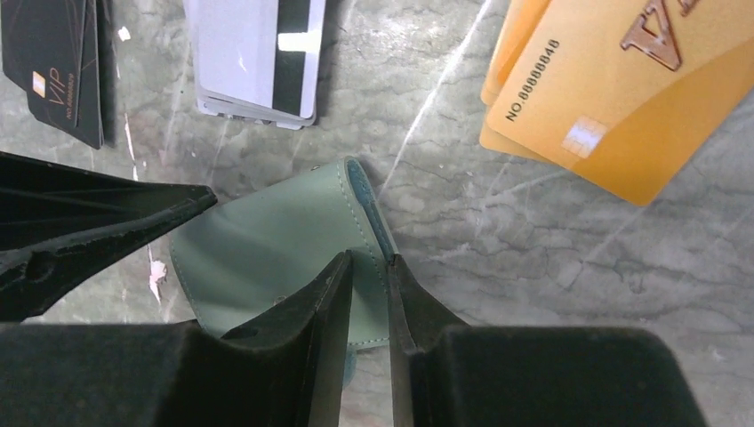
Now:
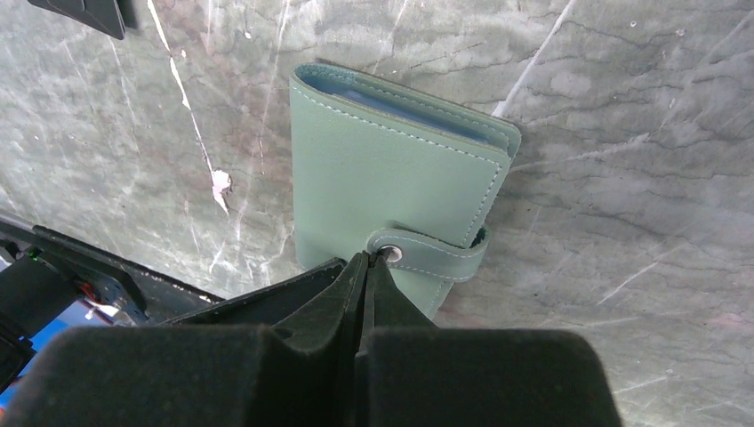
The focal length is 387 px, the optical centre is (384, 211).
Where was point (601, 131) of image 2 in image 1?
[437, 239]
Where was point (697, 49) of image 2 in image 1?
[482, 185]
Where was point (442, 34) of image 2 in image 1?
[324, 164]
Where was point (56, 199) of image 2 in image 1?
hidden
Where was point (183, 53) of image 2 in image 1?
[144, 163]
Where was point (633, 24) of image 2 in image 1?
[441, 166]
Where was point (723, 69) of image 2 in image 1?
[501, 199]
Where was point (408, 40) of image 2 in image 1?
[302, 166]
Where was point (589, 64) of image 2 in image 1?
[420, 190]
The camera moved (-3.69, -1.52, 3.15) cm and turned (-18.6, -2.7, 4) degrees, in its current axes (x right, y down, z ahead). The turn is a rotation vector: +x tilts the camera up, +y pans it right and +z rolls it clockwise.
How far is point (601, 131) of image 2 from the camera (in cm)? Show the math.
Match in image 1: (437, 239)
Lens distortion: small
Corrected for the turn = (437, 239) rotated by (18.6, 2.7, -4) degrees = (455, 106)
Shift in x = 455 - 601 = -146 px
Pixels from centre = 455 - 384 = 71 px
Depth = (focal length * move right - pixels from centre * move ahead) / shift = (387 * (-3.69) - 71 * 3.15) / (-146) = (-1428.03 - 223.65) / (-146) = -1651.68 / (-146) = 11.3 cm
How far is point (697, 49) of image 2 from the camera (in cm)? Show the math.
Match in image 1: (482, 185)
Lens distortion: small
Corrected for the turn = (482, 185) rotated by (18.6, 2.7, -4) degrees = (504, 41)
Shift in x = 504 - 697 = -193 px
Pixels from centre = 504 - 384 = 120 px
Depth = (focal length * move right - pixels from centre * move ahead) / shift = (387 * (-3.69) - 120 * 3.15) / (-193) = (-1428.03 - 378) / (-193) = -1806.03 / (-193) = 9.4 cm
